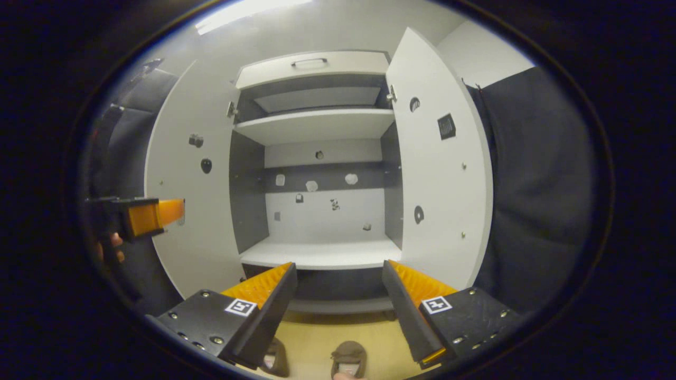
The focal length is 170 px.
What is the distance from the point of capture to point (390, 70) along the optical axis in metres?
0.338

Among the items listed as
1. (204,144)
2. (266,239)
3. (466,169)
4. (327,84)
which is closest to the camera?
(466,169)

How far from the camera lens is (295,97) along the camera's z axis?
21.32 inches

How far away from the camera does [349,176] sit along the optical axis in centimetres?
68.6

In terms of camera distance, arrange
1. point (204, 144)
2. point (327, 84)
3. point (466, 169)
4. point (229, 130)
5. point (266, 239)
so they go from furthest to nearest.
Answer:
point (266, 239), point (327, 84), point (229, 130), point (204, 144), point (466, 169)

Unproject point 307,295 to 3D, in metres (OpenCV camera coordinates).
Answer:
(-0.110, 0.397, 0.482)

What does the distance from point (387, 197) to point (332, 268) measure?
36.2 cm

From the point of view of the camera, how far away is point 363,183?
26.99 inches

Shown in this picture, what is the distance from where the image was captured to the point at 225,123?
0.360 meters

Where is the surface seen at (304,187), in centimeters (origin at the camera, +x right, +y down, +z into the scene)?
(-14.3, -3.3, 68.8)

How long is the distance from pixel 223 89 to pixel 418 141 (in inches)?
20.64

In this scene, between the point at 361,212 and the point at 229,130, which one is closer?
the point at 229,130

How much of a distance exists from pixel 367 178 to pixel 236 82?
659 millimetres

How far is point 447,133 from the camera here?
19.6 cm

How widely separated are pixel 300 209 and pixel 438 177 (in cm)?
56.3

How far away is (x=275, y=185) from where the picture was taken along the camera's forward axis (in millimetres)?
681

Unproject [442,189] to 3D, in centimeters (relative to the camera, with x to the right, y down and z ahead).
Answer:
(16.0, -0.8, 23.1)

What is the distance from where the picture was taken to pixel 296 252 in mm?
491

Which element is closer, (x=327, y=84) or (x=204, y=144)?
(x=204, y=144)

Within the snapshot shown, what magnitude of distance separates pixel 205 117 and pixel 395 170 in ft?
1.827

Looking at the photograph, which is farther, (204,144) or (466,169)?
(204,144)

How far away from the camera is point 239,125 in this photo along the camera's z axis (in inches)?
16.56

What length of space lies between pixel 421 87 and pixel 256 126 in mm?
458
